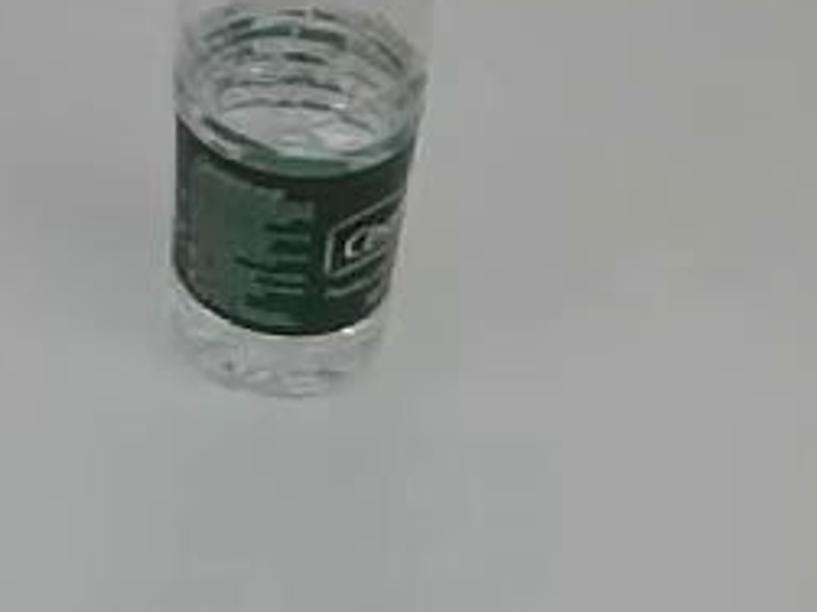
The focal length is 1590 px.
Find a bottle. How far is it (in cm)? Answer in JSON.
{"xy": [307, 1], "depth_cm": 35.9}
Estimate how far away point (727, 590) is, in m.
0.421
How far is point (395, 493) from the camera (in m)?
0.428
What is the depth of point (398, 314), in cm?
46.9
